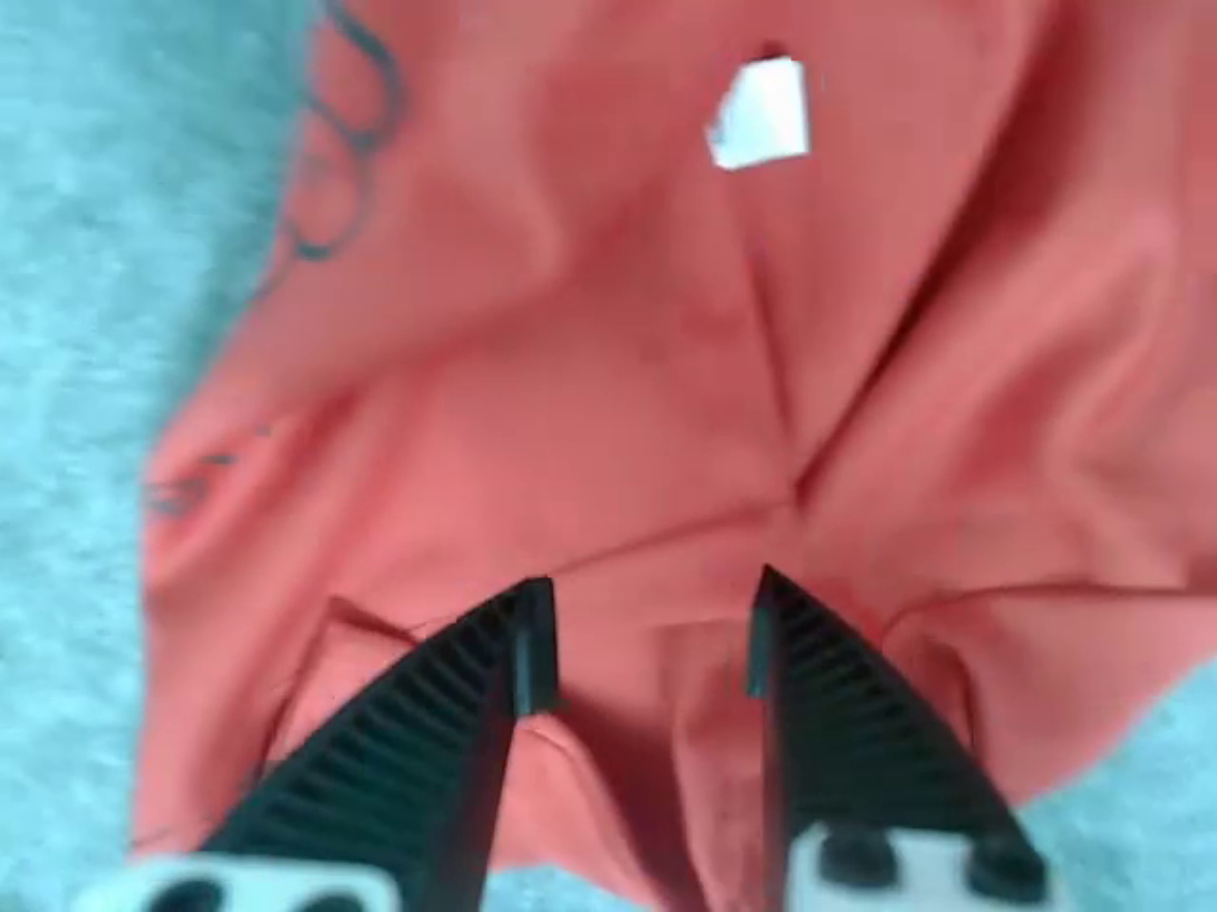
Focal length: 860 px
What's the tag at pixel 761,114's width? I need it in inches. 0.6 inches.
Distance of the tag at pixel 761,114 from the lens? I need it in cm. 14.2 centimeters.
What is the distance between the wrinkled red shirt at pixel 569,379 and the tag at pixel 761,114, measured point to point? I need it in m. 0.056 meters.
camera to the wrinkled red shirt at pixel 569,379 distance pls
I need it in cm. 16.0 centimeters.
